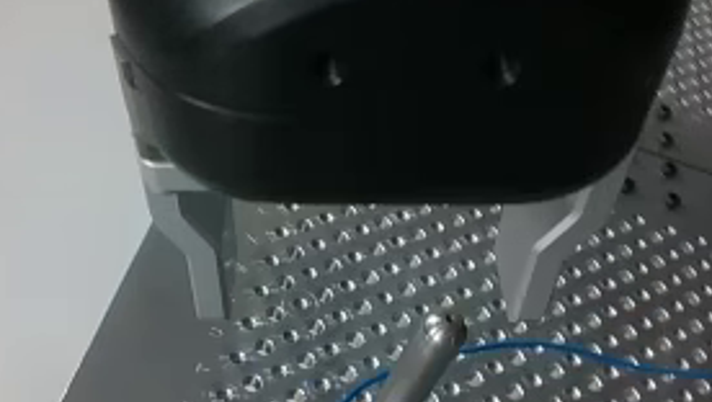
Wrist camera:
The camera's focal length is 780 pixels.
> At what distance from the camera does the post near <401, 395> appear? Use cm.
20.6 cm
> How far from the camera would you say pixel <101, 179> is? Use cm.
40.9 cm
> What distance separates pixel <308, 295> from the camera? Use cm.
38.0 cm
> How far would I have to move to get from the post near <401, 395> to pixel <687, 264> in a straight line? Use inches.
12.6 in
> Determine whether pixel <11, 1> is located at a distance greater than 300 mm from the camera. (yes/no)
Yes
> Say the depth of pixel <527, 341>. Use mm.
394 mm
